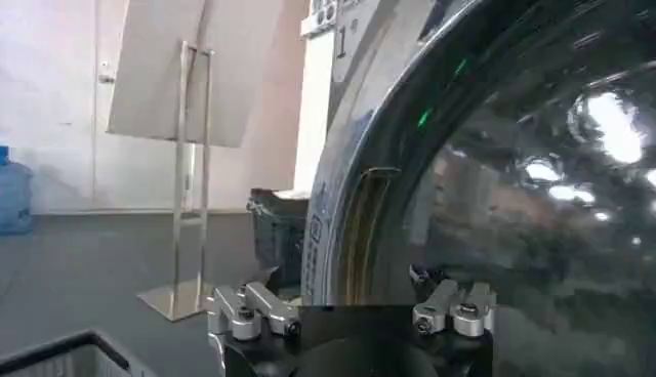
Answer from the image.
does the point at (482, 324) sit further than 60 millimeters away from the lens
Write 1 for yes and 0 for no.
1

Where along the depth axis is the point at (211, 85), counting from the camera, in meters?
1.345 meters

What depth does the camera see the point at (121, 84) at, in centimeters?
111.3 centimeters

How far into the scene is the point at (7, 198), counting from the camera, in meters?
1.993 meters

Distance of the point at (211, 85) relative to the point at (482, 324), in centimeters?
141.2 centimeters

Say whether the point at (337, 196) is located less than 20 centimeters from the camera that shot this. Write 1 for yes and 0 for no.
0

